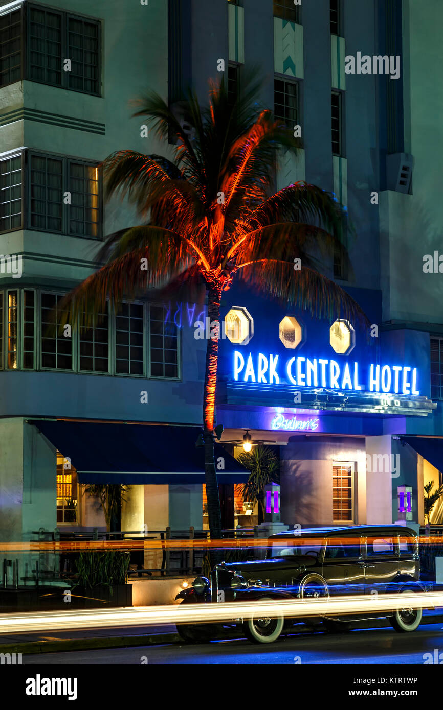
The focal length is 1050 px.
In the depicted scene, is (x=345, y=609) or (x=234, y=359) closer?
(x=345, y=609)

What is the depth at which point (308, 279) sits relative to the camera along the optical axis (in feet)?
79.2

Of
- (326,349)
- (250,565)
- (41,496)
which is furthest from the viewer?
(326,349)

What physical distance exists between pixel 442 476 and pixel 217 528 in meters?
13.9

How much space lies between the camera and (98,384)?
84.3 ft

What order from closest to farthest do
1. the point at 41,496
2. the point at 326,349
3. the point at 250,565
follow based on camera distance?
the point at 250,565 < the point at 41,496 < the point at 326,349

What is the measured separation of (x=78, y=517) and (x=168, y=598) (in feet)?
16.2

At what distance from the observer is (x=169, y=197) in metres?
23.1

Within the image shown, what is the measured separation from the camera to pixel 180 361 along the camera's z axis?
89.9 ft

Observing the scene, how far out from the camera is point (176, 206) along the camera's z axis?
2328cm

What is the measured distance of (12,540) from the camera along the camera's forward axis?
24.4m

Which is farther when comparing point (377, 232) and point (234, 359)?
point (377, 232)

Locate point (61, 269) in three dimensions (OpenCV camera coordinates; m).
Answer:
(-3.87, -2.06, 25.50)

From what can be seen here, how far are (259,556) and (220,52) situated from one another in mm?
14001

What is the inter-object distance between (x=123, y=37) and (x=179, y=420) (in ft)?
32.7

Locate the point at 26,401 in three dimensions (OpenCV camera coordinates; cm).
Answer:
(-452, 108, 2441)

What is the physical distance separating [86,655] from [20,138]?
13.7 m

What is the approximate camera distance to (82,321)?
25141 millimetres

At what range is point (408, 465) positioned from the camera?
3231 centimetres

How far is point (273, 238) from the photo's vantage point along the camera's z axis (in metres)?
23.4

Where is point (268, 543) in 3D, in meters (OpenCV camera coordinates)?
(0.83, 3.35, 18.66)

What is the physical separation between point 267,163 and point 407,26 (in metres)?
13.3

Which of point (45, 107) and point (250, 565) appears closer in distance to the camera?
point (250, 565)
